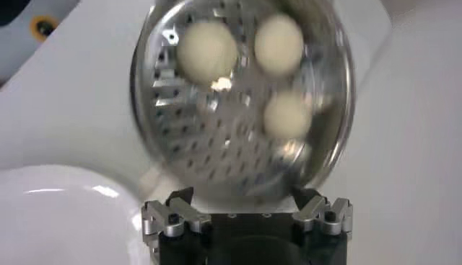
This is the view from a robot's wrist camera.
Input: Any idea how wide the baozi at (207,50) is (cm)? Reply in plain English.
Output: From the image, the width of the baozi at (207,50) is estimated at 7.3 centimetres.
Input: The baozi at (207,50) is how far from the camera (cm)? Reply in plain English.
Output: Along the camera's viewing axis, the baozi at (207,50) is 27.1 centimetres out.
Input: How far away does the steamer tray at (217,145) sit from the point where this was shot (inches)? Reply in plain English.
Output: Looking through the camera, the steamer tray at (217,145) is about 13.0 inches away.
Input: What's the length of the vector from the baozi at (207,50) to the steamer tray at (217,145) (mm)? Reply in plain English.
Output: The estimated distance from the steamer tray at (217,145) to the baozi at (207,50) is 126 millimetres.
